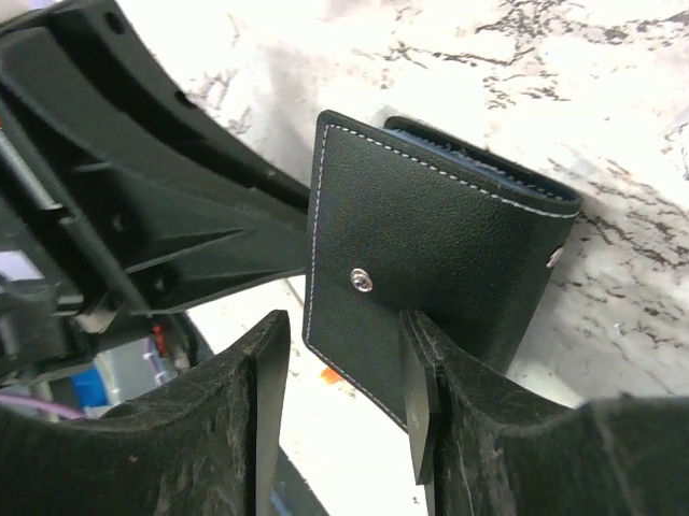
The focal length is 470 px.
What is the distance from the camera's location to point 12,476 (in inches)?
1.45

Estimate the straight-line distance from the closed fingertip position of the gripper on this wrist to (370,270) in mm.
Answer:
18

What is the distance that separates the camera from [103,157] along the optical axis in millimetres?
143

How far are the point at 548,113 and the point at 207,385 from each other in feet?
0.35

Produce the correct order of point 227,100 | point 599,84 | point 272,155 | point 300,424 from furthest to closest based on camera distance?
point 300,424 > point 227,100 > point 272,155 > point 599,84

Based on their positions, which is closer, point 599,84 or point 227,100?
point 599,84

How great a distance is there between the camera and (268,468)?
0.11 meters

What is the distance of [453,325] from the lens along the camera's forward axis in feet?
0.46

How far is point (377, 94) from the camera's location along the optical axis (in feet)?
0.55

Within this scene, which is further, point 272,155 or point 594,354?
point 272,155

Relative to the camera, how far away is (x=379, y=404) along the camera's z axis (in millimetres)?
176

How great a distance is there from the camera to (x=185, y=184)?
0.16 metres

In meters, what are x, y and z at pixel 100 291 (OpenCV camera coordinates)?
(-0.090, 0.013, 0.177)

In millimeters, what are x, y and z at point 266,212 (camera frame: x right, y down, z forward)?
(-27, -16, 166)

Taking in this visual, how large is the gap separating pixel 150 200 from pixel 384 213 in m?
0.08

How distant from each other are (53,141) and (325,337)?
0.364 feet

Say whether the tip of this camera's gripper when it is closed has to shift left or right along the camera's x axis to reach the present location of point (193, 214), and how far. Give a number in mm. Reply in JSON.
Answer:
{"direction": "left", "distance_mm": 53}

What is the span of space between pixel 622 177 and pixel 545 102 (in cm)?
2.8

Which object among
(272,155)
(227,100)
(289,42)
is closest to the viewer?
(289,42)

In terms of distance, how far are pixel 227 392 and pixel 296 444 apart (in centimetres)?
24.3

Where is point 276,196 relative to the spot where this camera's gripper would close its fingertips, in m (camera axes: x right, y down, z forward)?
(-0.027, -0.043, 0.033)

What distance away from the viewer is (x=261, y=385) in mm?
103

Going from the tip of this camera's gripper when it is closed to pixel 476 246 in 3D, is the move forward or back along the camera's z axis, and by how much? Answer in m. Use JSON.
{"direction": "back", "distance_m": 0.025}

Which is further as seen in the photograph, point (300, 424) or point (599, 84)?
point (300, 424)

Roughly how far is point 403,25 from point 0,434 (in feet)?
0.50

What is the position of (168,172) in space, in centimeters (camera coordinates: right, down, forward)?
(-5.7, -2.8, 15.4)

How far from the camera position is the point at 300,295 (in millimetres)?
249
